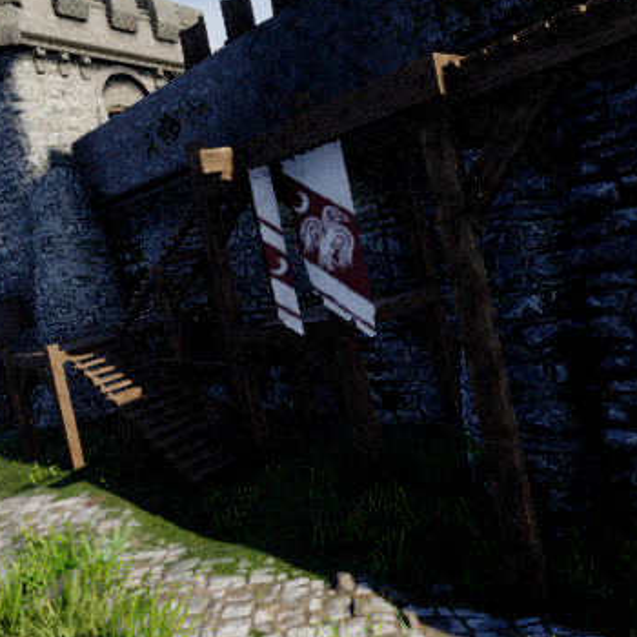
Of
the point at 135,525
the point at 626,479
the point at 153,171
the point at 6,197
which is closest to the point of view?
the point at 626,479

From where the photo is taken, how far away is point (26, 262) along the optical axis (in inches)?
840

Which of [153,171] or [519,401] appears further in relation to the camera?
[153,171]

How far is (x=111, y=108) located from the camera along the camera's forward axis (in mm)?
23387

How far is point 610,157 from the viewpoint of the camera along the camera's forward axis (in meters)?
7.37

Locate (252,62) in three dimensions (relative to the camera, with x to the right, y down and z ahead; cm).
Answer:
(-173, -659, 1425)

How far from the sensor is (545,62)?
17.4 feet

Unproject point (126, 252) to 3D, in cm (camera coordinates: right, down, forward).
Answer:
(-717, -254, 2100)

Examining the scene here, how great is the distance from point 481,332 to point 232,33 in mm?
13076

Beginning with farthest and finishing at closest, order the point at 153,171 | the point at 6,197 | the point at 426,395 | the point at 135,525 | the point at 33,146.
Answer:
the point at 6,197, the point at 33,146, the point at 153,171, the point at 426,395, the point at 135,525

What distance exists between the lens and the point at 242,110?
14843mm

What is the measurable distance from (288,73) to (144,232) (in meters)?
8.83

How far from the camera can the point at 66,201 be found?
20142mm

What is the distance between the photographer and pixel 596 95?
7382 millimetres

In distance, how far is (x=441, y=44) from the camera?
11.1 meters

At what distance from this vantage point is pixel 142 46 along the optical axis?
23.9m

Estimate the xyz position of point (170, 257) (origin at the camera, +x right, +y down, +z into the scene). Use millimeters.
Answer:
(-3575, -1510, 13611)

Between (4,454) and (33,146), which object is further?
(33,146)

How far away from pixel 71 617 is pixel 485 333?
15.4ft

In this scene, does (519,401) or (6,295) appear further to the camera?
(6,295)

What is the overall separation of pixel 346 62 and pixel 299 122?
599 centimetres

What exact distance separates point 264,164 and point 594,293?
4.73 meters

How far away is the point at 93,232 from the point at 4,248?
410cm
